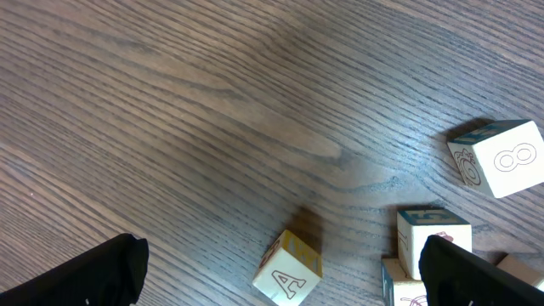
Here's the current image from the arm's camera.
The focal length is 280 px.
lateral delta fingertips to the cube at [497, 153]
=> For the cube at [497, 153]: 11.3 centimeters to the right.
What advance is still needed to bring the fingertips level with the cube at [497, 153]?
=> 5.2 centimeters more.
